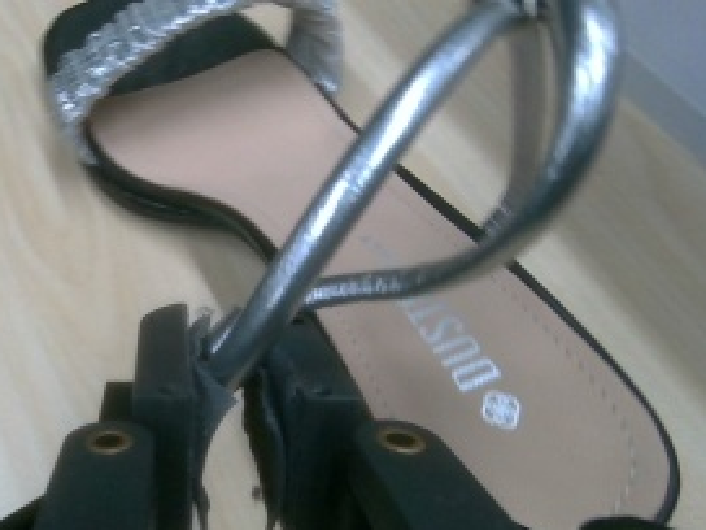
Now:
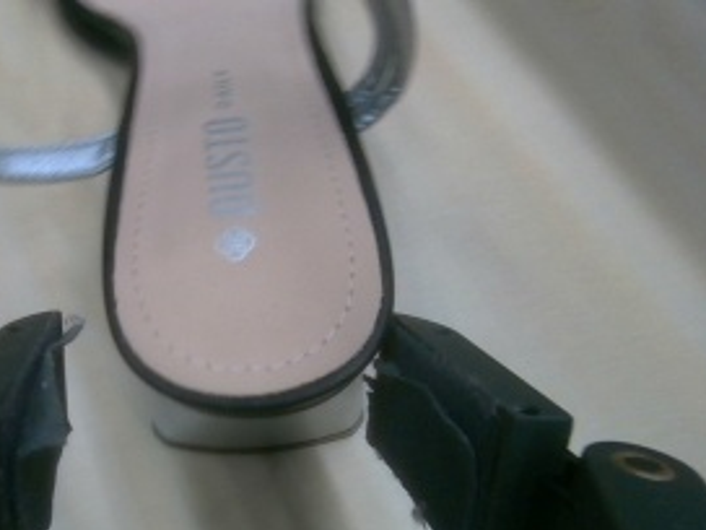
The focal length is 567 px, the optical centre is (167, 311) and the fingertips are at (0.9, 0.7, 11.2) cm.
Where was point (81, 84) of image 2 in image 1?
[130, 243]
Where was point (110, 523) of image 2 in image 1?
out of view
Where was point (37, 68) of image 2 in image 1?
[84, 225]
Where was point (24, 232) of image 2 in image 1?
[73, 379]
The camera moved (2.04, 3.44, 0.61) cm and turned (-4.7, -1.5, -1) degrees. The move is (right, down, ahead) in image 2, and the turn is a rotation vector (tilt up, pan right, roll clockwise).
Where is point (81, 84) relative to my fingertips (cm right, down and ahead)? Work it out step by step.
Match in image 1: (130, 243)
Lens distortion: small
Corrected for the turn = (130, 243) rotated by (4.7, 1.5, 1) degrees = (146, 195)
Disparity in y = 195 − 84 = 111 px
Pixels from centre = 195 − 311 = -116 px
Depth = (focal length × move down − pixels from centre × move ahead) ÷ disparity = (567 × 3.44 − (-116) × 0.61) ÷ 111 = (1950.48 − (-70.76)) ÷ 111 = 2021.24 ÷ 111 = 18.2 cm
Right of the camera = (x − centre x) × depth ÷ focal length = (81 − 167) × 18.2 ÷ 567 = -2.8 cm
Down from the camera = (y − centre y) × depth ÷ focal length = (84 − 311) × 18.2 ÷ 567 = -7.3 cm
Offset = (right, down, depth) − fingertips = (-2.8, -7.3, 18.2) − (0.9, 0.7, 11.2) = (-3.7, -8.0, 7.0) cm
Between the fingers? no
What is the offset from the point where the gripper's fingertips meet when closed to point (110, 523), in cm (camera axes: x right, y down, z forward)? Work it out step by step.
Match in image 1: out of view, so can't triangulate
Estimated depth ≈ 14.1 cm
Right of the camera = (x − centre x) × depth ÷ focal length = (110 − 167) × 14.1 ÷ 567 = -1.4 cm
Down from the camera = (y − centre y) × depth ÷ focal length = (523 − 311) × 14.1 ÷ 567 = 5.3 cm
Offset = (right, down, depth) − fingertips = (-1.4, 5.3, 14.1) − (0.9, 0.7, 11.2) = (-2.3, 4.6, 2.9) cm
Between the fingers? no
